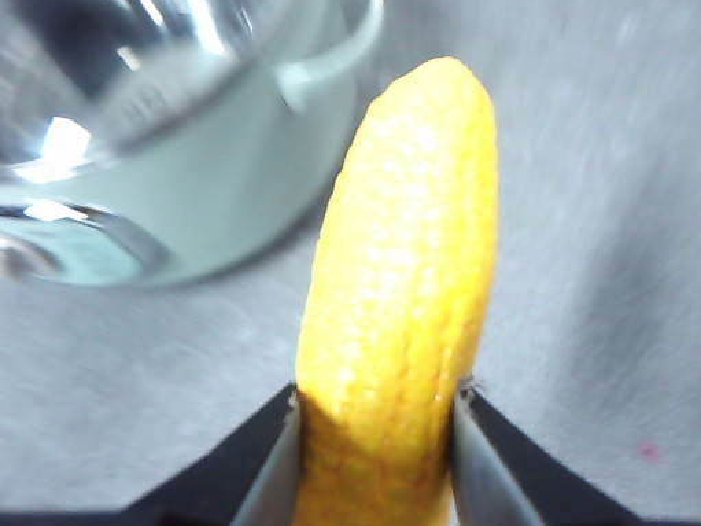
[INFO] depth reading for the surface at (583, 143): 15.1 inches
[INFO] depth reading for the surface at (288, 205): 13.8 inches
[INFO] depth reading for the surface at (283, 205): 13.6 inches
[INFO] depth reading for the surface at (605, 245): 13.9 inches
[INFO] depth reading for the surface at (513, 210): 14.7 inches
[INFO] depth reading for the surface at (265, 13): 11.1 inches
